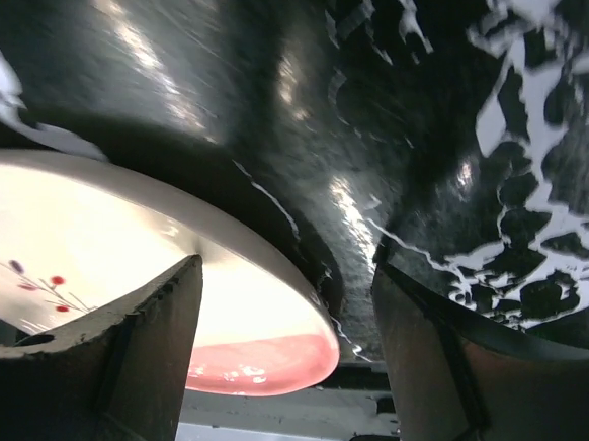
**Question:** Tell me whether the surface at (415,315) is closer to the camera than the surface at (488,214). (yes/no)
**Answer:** Yes

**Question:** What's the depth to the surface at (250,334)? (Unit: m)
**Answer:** About 0.204 meters

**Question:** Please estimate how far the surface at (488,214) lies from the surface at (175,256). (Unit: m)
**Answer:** About 0.112 meters

